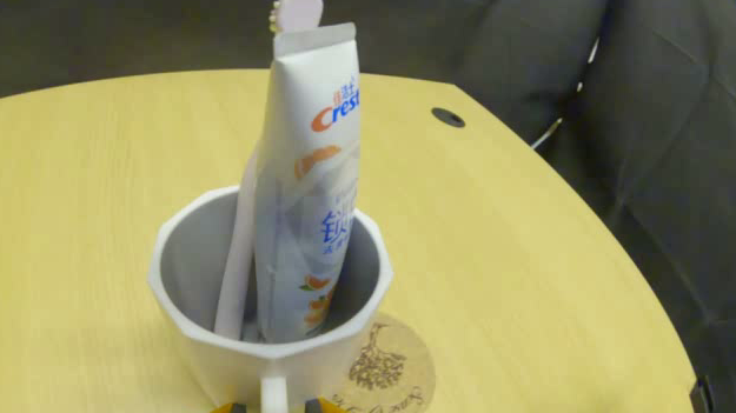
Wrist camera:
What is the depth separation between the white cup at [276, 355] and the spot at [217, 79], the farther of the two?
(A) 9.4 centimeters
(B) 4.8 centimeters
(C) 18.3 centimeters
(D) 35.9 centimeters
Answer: (D)
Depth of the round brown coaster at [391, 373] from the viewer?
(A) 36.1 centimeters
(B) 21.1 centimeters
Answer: (B)
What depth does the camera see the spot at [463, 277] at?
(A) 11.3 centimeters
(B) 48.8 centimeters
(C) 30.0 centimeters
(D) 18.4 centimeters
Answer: (C)
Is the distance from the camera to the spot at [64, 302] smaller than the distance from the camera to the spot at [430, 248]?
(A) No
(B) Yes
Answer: (B)
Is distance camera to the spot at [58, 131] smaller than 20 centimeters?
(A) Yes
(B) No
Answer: (B)
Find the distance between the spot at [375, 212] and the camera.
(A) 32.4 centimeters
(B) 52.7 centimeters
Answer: (A)
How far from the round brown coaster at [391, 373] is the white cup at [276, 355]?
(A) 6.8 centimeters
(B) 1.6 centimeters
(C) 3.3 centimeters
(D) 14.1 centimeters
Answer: (D)
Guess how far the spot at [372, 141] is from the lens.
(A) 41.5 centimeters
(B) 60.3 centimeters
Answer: (A)
